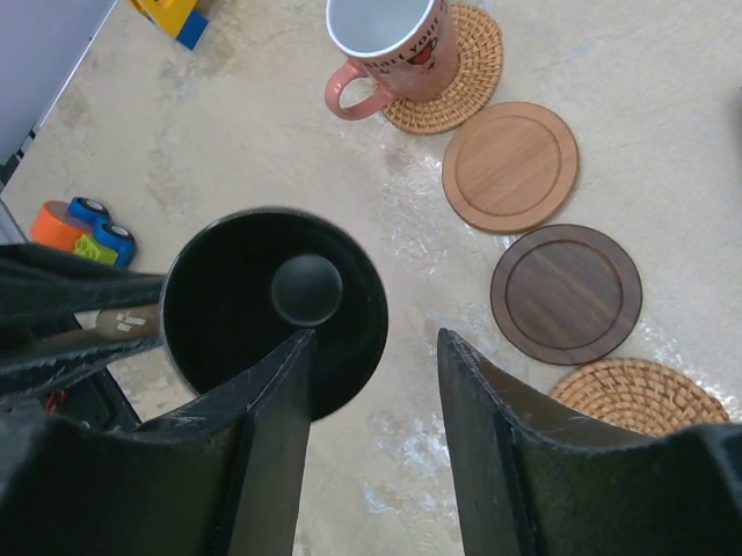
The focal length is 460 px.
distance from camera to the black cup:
17.0 centimeters
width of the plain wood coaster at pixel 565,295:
8.9 centimeters
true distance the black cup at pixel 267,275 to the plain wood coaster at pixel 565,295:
19.7 centimeters
